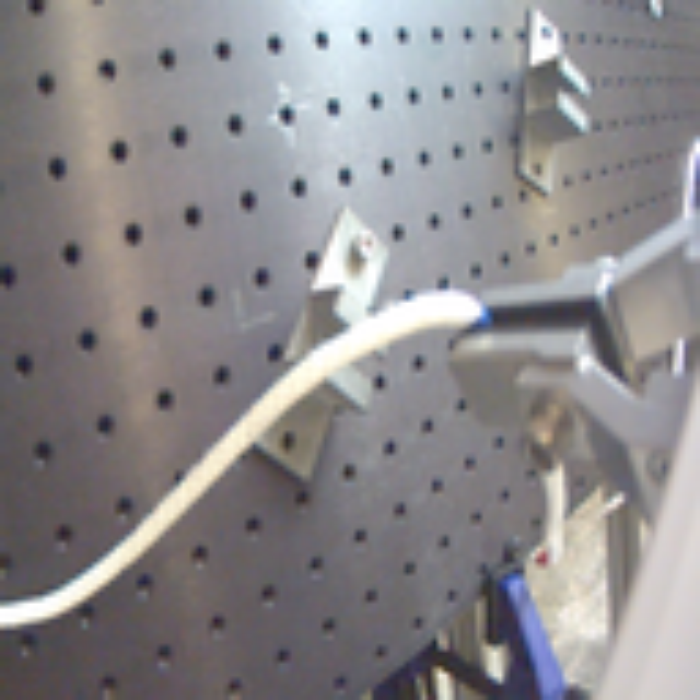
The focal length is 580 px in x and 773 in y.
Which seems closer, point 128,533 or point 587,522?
point 128,533

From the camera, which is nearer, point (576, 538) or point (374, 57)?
point (374, 57)

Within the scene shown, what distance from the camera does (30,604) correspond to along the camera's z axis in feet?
0.58

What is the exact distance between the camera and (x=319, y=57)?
248 mm

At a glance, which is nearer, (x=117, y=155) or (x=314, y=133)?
(x=117, y=155)

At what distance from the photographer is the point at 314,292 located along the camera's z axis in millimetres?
242

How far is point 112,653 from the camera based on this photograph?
0.20 meters

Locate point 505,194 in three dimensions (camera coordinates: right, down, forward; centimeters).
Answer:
(8.7, -6.9, 31.9)

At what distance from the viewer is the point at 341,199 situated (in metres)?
0.26

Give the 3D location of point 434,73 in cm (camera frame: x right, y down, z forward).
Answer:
(4.2, -11.1, 28.8)

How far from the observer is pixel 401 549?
27.8cm

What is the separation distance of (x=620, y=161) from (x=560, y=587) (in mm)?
345

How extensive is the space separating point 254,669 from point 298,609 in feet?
0.09

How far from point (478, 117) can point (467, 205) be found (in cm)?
4.0

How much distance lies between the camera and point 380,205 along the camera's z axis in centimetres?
26.8

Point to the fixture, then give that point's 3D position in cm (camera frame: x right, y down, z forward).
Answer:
[330, 287], at (-1.0, -2.0, 23.1)

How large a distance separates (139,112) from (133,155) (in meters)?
0.01

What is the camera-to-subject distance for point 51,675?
0.605 feet

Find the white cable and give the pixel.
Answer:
(243,434)
